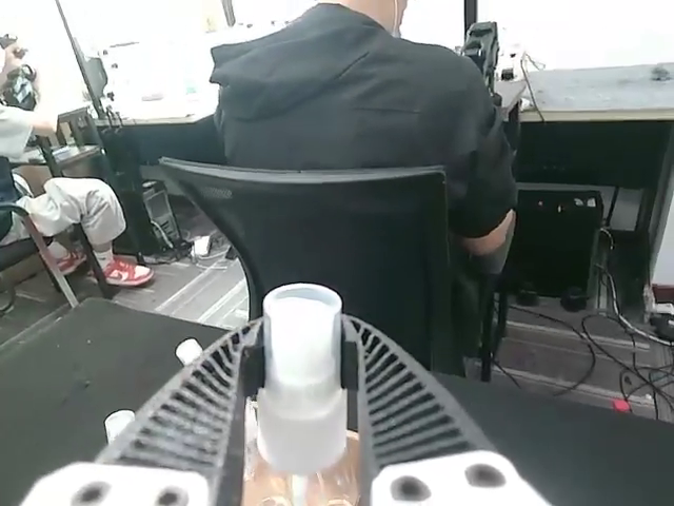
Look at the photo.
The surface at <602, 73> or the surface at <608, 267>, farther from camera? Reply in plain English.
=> Probably the surface at <608, 267>.
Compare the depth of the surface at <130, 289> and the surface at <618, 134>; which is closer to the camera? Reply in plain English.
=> The surface at <618, 134> is the nearer one.
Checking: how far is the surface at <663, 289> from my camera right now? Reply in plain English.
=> Roughly 1.43 meters.
